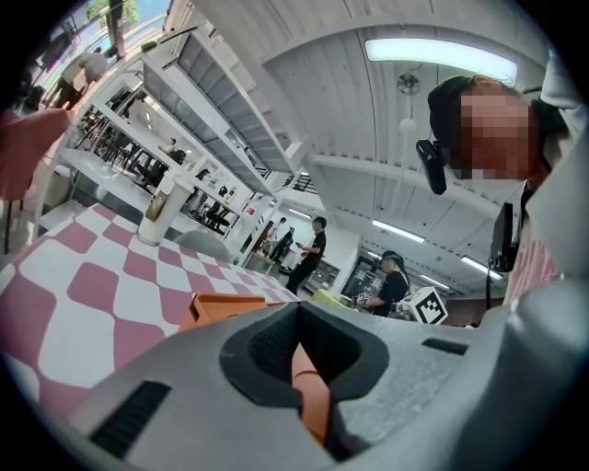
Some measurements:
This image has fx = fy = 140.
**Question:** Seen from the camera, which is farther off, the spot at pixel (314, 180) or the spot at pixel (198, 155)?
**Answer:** spot at pixel (198, 155)

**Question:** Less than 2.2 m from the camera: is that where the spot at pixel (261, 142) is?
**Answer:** Yes

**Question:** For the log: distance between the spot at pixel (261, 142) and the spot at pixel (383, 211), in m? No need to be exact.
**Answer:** 3.1

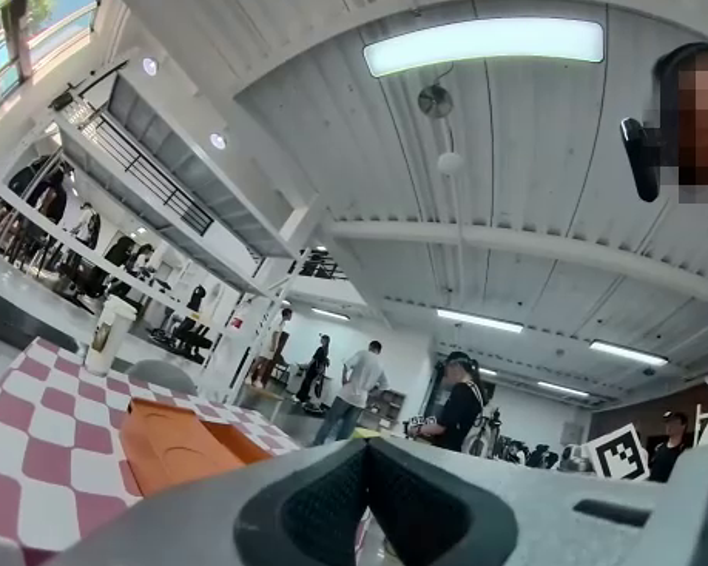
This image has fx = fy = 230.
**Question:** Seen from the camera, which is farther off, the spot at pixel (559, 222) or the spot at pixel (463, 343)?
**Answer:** spot at pixel (463, 343)

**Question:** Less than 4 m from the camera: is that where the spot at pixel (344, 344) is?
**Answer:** No

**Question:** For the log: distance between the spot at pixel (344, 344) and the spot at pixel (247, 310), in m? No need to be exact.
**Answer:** 3.7

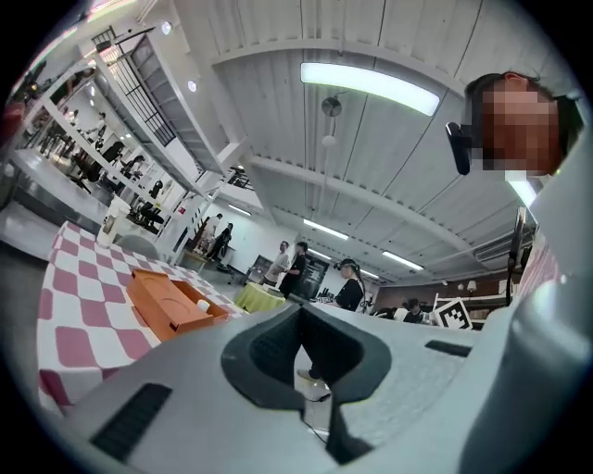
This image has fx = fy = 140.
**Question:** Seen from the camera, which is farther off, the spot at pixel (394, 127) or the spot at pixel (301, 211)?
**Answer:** spot at pixel (301, 211)

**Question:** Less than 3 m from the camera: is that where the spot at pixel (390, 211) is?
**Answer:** Yes

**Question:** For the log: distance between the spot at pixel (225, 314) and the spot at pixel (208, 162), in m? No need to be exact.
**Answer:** 2.1

